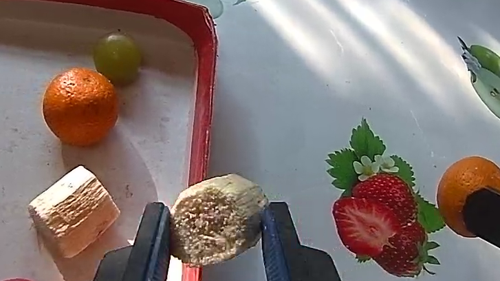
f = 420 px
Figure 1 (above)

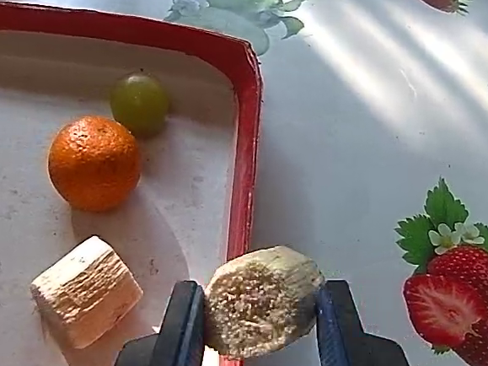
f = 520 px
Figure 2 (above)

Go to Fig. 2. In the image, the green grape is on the left.
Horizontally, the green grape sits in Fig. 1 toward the left.
